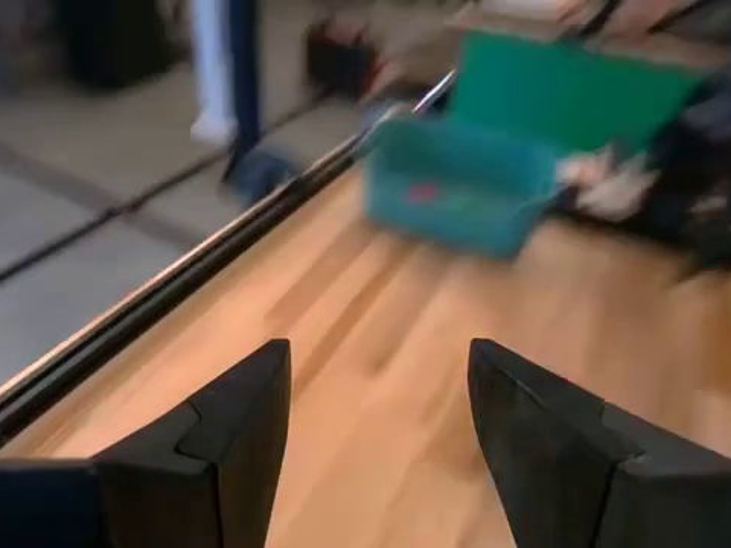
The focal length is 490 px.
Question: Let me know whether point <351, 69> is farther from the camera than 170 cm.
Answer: Yes.

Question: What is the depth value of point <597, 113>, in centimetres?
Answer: 121.9

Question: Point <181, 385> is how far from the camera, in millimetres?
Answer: 355

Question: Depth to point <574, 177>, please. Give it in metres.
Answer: 0.634

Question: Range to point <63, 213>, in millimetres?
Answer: 2038

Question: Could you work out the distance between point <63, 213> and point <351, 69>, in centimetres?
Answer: 185.7

